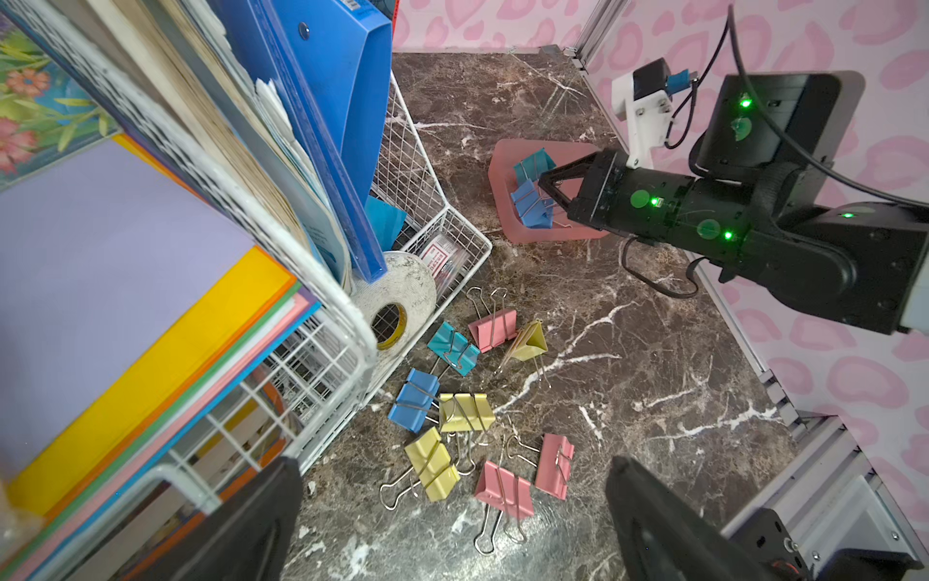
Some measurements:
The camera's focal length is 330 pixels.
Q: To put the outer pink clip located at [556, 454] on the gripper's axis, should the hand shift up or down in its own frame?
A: down
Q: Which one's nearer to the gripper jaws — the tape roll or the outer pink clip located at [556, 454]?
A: tape roll
